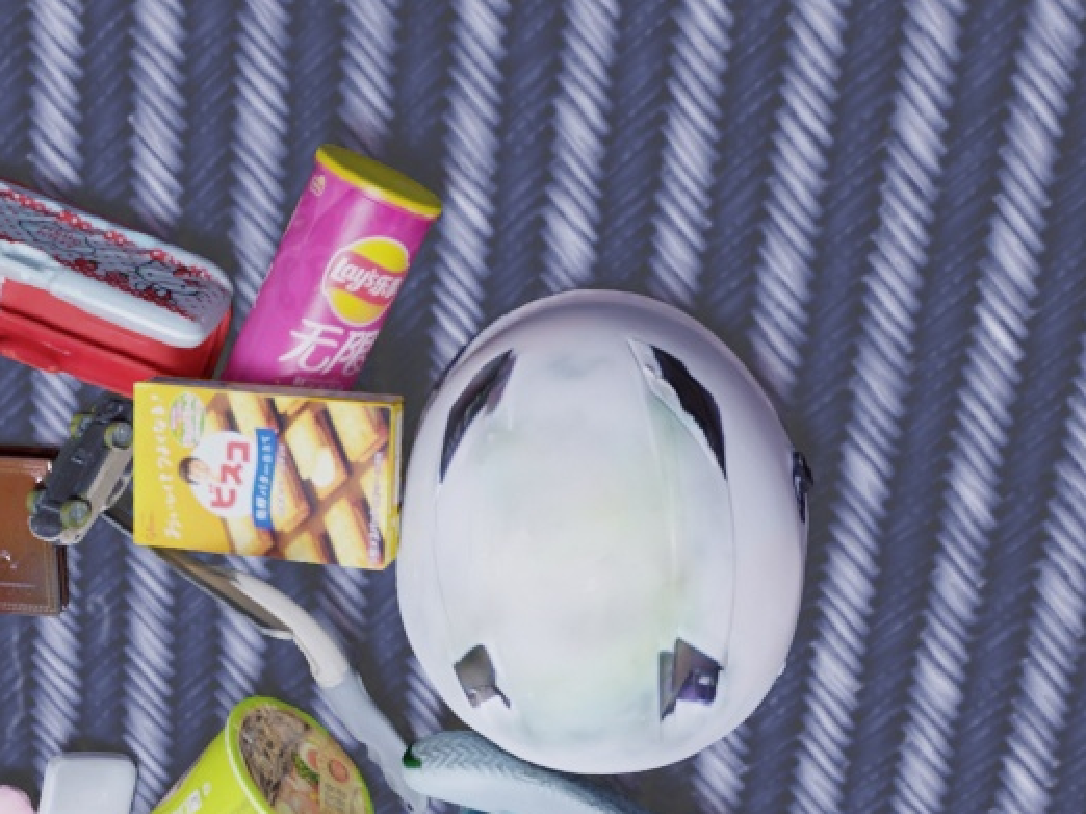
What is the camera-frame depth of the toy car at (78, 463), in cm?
106.5
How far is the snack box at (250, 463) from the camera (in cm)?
99.3
